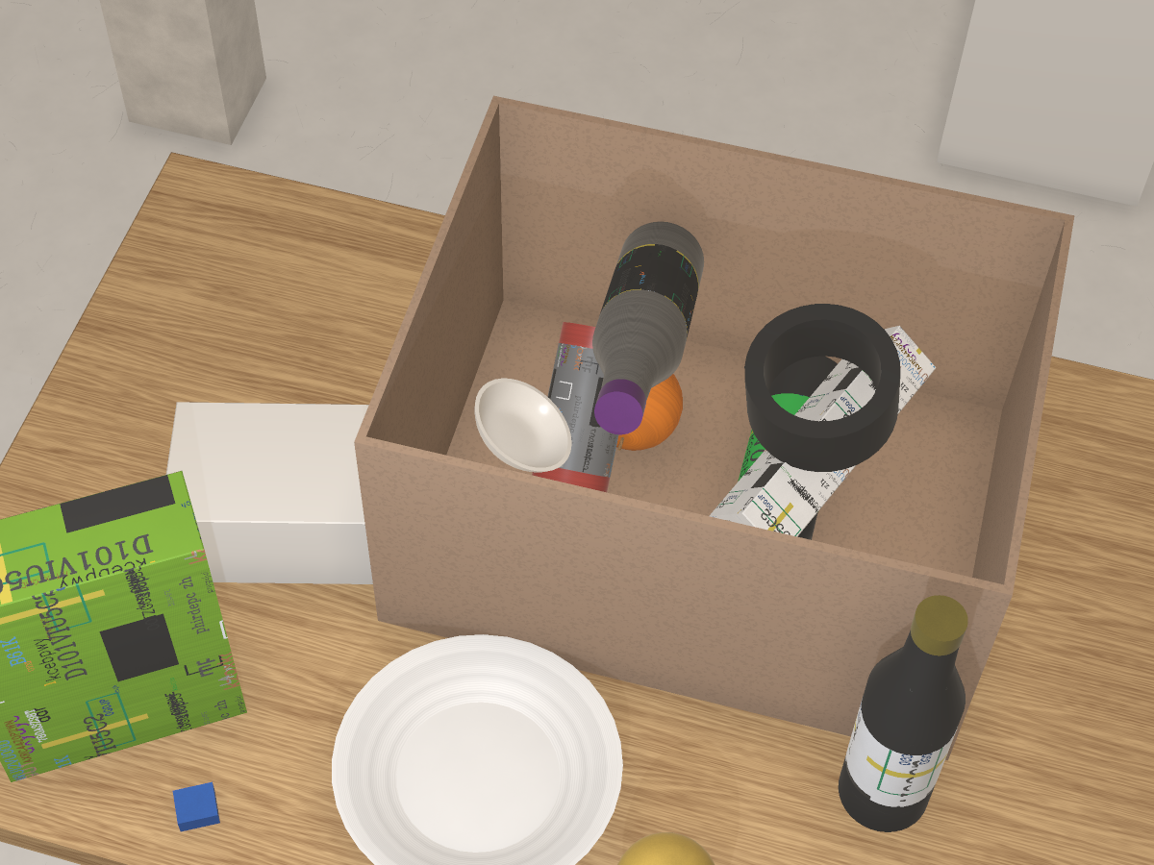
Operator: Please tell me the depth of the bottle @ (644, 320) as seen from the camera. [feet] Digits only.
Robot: 4.2
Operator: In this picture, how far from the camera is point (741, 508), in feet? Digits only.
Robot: 4.3
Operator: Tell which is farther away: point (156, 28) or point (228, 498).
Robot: point (156, 28)
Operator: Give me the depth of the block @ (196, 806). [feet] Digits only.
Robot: 4.2
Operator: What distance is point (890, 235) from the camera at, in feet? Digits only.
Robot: 4.5
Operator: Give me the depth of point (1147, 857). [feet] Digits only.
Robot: 4.3
